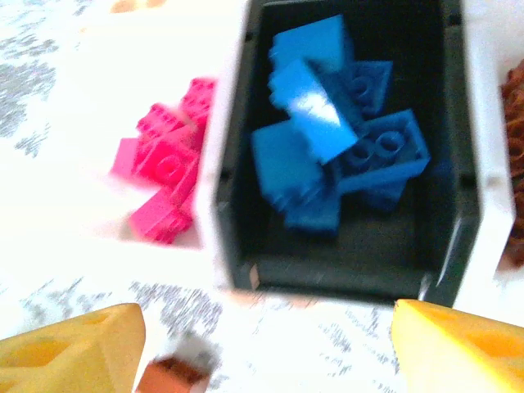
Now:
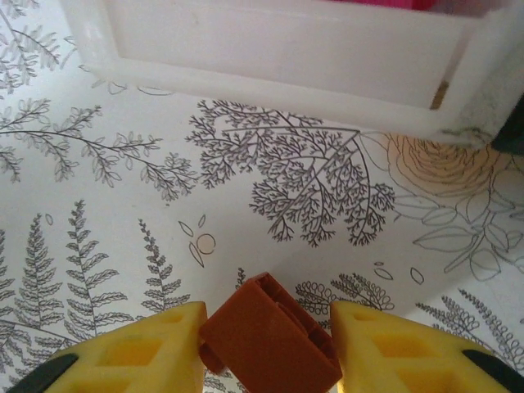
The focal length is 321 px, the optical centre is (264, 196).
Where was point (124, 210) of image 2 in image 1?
hidden
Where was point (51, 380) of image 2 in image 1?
on the gripper
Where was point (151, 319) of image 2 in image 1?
on the gripper
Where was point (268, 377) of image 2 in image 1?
out of view
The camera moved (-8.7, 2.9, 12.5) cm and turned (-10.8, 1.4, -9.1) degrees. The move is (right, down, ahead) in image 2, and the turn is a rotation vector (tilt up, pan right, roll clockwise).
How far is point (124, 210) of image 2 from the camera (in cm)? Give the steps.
Match in image 1: hidden, so can't triangulate
Depth ≈ 12.4 cm
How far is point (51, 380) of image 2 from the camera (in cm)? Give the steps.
Match in image 1: it moves with the camera, so can't triangulate
Depth ≈ 5.6 cm
